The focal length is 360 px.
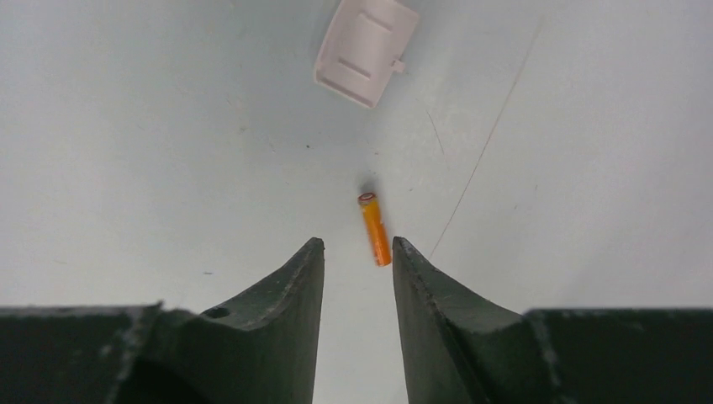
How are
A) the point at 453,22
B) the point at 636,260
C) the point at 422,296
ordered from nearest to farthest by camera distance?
the point at 422,296
the point at 453,22
the point at 636,260

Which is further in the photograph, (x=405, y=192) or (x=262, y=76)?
(x=405, y=192)

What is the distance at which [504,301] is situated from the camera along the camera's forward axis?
0.761 feet

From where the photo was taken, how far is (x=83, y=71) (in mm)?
180

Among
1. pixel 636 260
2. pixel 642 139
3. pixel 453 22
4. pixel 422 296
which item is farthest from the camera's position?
pixel 636 260

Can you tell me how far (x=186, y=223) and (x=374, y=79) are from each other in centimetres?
13.5

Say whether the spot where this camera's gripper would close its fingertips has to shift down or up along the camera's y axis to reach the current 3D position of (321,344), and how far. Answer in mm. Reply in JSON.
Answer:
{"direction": "down", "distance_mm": 78}

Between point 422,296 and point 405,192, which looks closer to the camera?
point 422,296

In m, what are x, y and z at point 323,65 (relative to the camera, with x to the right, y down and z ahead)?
(-0.018, -0.068, 0.178)

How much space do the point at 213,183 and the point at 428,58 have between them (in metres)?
0.133

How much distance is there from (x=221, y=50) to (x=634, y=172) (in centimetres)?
23.0

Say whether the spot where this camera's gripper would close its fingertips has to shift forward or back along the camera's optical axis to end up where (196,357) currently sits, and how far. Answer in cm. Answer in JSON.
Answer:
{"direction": "back", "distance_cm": 10.8}

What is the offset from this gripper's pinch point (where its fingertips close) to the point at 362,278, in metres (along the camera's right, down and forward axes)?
(0.003, 0.029, 0.076)

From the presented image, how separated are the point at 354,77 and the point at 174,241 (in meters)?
0.142

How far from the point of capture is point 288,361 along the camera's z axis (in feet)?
0.253

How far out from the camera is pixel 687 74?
18.1 cm

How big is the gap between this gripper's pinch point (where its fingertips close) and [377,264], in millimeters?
73

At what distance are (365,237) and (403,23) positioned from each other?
0.379ft

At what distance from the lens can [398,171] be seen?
0.200 m

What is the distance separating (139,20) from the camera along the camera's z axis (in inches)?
6.77

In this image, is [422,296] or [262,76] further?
[262,76]

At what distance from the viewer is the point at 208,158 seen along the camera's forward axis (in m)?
0.197

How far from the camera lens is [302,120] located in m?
0.190

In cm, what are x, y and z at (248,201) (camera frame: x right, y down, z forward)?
(-6.3, -0.1, 20.6)

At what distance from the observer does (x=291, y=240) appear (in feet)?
0.707

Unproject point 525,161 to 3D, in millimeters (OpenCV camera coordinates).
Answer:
(91, -23, 198)

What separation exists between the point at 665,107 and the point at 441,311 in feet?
0.642
